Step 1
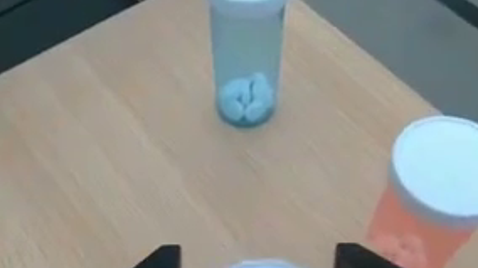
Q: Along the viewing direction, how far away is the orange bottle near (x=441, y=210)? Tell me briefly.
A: Somewhere near 11.7 centimeters.
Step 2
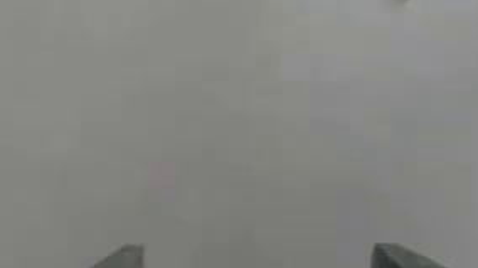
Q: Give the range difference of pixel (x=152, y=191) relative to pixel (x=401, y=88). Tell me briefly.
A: Close to -3.7 centimeters.
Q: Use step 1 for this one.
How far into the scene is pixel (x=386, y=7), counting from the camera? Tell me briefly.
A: Roughly 173.6 centimeters.
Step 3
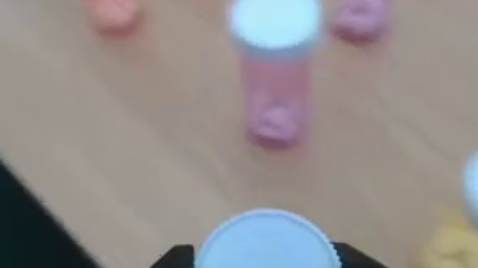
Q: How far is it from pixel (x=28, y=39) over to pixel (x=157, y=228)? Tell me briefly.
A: Approximately 11.4 centimeters.
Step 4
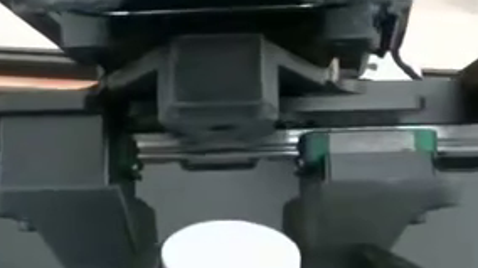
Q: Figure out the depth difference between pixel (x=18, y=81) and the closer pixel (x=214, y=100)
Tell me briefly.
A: by 37.1 centimeters
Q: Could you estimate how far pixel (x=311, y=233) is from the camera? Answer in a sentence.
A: The depth is 11.2 centimeters.
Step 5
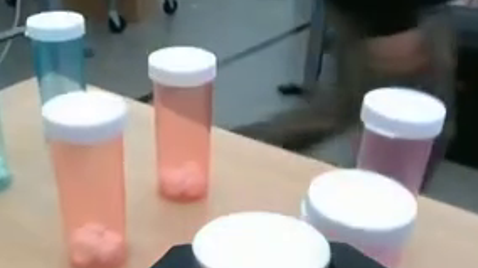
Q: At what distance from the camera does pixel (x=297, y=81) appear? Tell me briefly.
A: Roughly 301.0 centimeters from the viewpoint.
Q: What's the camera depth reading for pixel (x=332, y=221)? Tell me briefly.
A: 12.9 centimeters or so.
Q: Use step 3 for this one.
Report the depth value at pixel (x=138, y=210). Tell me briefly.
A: Looks like 19.9 centimeters.
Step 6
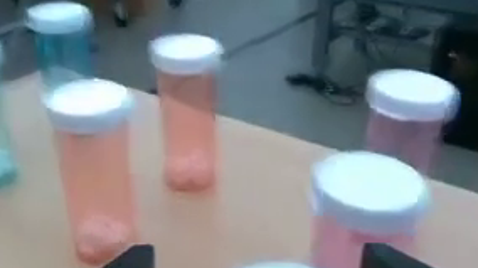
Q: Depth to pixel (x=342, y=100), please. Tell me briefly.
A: 268.0 centimeters.
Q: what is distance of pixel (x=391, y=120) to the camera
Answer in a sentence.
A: It's about 17.8 centimeters away.
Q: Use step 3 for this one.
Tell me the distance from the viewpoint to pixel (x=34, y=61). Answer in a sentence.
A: That's 23.9 centimeters.
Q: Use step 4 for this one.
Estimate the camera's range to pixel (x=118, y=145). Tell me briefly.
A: 11.0 centimeters, roughly.
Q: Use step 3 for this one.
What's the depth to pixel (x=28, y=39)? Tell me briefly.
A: 24.5 centimeters, roughly.
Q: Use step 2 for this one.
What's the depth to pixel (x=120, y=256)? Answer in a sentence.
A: The camera is 9.5 centimeters from pixel (x=120, y=256).
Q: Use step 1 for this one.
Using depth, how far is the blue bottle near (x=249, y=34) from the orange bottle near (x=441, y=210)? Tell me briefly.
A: approx 7.9 centimeters
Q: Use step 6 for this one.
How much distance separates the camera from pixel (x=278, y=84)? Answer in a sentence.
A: I'd estimate 282.5 centimeters.
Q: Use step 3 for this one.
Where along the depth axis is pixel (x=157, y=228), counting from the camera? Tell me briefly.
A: 19.4 centimeters, roughly.
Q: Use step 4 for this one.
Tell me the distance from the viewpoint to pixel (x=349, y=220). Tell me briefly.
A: 11.0 centimeters.
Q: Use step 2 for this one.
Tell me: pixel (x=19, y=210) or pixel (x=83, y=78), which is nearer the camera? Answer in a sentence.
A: Pixel (x=19, y=210) is closest.
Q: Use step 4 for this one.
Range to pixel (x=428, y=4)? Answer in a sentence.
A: It's about 220.0 centimeters away.
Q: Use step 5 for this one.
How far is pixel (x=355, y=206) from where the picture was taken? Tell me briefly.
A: Close to 13.2 centimeters.
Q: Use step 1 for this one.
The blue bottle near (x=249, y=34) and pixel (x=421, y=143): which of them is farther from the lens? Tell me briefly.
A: The blue bottle near (x=249, y=34), by depth.
